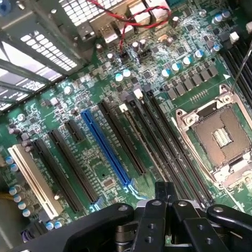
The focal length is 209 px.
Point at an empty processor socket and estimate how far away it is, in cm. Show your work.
Location: (221, 135)
Endpoints: (209, 115), (235, 160)
Size in pixels = √((235 − 209)² + (160 − 115)²) = 52 px
True size ≈ 5.8 cm
Depth = focal length × true size / size in pixels = 209 × 5.8 / 52 = 23.3 cm
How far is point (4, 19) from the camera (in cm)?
11.5
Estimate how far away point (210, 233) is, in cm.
8.1
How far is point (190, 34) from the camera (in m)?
0.228
